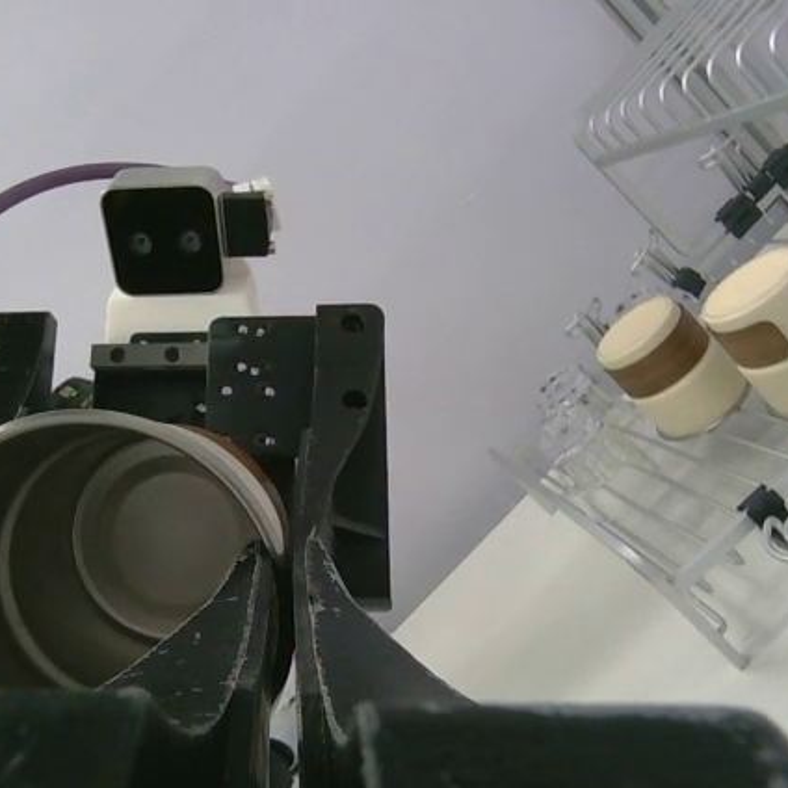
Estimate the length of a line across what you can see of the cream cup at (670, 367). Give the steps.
Real size: about 10.3 cm
Endpoints: (623, 314), (718, 421)
Size in pixels = sqrt((718 - 623)^2 + (421 - 314)^2) = 143 px
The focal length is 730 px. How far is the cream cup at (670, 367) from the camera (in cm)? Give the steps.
Depth = focal length * real size / size in pixels = 730 * 10.3 / 143 = 52.6 cm
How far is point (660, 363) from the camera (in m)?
0.51
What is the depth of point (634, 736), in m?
0.03
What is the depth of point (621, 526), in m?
0.55
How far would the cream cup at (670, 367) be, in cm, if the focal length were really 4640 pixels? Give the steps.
Depth = focal length * real size / size in pixels = 4640 * 10.3 / 143 = 334.2 cm
